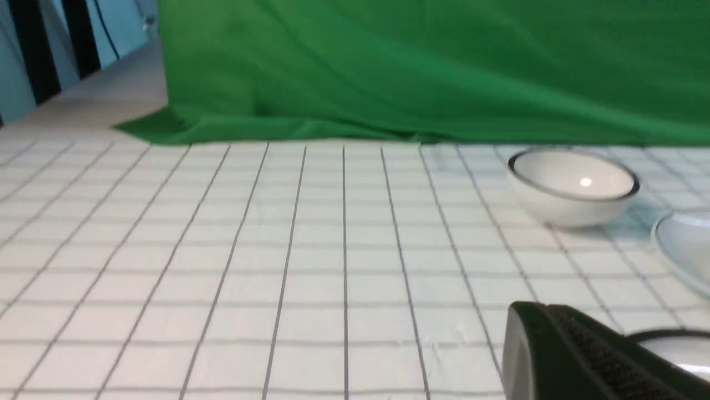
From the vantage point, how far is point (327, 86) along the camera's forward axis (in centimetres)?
62.7

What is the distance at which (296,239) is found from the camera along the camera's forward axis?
442mm

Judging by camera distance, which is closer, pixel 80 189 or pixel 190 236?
pixel 190 236

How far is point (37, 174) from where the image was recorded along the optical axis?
1.763 ft

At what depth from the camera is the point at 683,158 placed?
626 millimetres

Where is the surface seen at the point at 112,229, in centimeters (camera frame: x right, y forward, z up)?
(-21.6, 44.6, -2.1)

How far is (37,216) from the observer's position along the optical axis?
1.513 ft

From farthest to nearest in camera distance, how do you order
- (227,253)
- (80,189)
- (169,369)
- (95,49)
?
1. (95,49)
2. (80,189)
3. (227,253)
4. (169,369)

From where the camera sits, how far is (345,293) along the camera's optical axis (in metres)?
0.378

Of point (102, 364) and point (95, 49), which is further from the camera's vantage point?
point (95, 49)

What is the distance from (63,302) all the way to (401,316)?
0.242 meters

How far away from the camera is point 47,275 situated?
0.387 metres

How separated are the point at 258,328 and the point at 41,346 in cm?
13.7

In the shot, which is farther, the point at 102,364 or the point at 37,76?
the point at 37,76

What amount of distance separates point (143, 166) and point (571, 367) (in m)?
0.554

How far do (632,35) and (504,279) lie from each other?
15.92 inches

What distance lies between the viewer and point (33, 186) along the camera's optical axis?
51.2 centimetres

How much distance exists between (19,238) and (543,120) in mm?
587

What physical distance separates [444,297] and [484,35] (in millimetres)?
370

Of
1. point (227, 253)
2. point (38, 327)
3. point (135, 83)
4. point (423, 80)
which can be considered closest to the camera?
point (38, 327)

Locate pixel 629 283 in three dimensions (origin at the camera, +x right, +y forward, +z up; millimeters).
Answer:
(216, 400, -61)

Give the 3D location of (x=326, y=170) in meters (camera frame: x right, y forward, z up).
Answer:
(-0.034, 0.568, 0.041)

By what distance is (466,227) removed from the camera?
0.468 m
